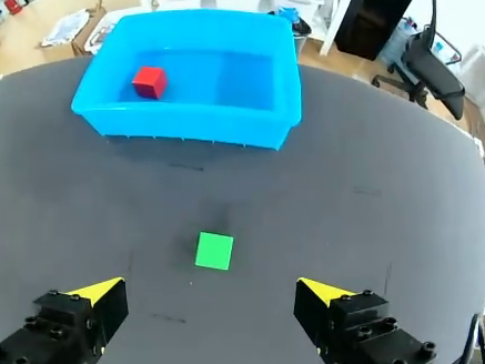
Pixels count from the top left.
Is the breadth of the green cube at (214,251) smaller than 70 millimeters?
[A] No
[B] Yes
B

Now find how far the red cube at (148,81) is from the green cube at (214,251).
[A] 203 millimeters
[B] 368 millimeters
A

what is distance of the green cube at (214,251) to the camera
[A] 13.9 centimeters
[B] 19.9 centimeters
B

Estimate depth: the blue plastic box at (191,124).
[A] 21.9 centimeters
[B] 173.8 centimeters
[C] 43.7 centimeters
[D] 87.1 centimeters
A

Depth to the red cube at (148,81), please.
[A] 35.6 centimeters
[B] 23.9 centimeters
B

